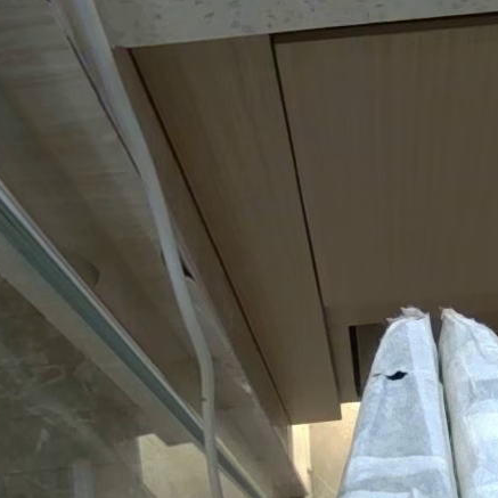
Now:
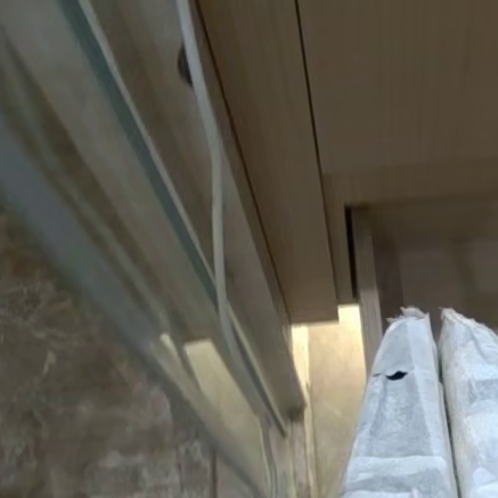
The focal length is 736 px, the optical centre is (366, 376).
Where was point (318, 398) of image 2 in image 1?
[319, 482]
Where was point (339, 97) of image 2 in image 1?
[349, 242]
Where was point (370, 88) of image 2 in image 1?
[384, 234]
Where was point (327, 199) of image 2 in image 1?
[334, 320]
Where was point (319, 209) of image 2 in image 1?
[326, 333]
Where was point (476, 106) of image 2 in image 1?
out of view
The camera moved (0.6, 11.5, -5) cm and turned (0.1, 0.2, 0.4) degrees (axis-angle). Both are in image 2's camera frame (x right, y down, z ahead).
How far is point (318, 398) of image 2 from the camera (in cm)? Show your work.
Same point in image 1: (319, 482)
Lens distortion: small
Corrected for the turn = (319, 482) rotated by (-0.1, -0.2, -0.4) degrees = (317, 484)
Shift in y = 484 - 398 = 86 px
Pixels from centre = 484 - 376 = 108 px
Depth = (focal length · move down - pixels from centre · move ahead) / shift = (736 · 11.5 - 108 · (-5)) / 86 = (8464 - (-540)) / 86 = 9004 / 86 = 104.7 cm
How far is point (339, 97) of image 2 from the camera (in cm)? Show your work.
Same point in image 1: (349, 242)
Lens distortion: small
Corrected for the turn = (349, 242) rotated by (-0.1, -0.2, -0.4) degrees = (346, 243)
Shift in y = 243 - 97 = 146 px
Pixels from centre = 243 - 376 = -133 px
Depth = (focal length · move down - pixels from centre · move ahead) / shift = (736 · 11.5 - (-133) · (-5)) / 146 = (8464 - 665) / 146 = 7799 / 146 = 53.4 cm
